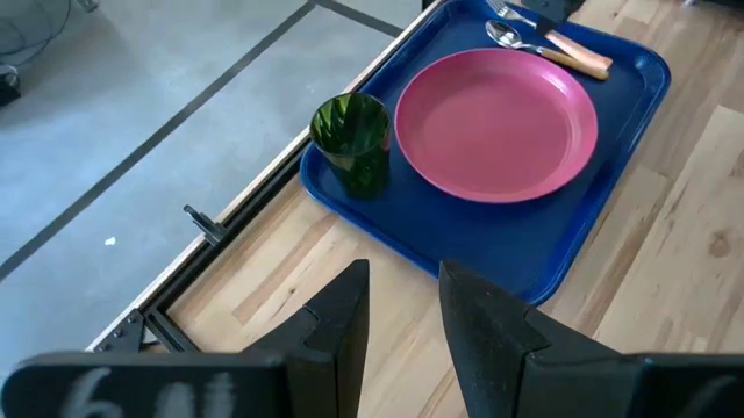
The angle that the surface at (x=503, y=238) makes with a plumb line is 90°.
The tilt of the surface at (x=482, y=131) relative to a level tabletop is 0°.
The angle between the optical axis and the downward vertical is 29°.
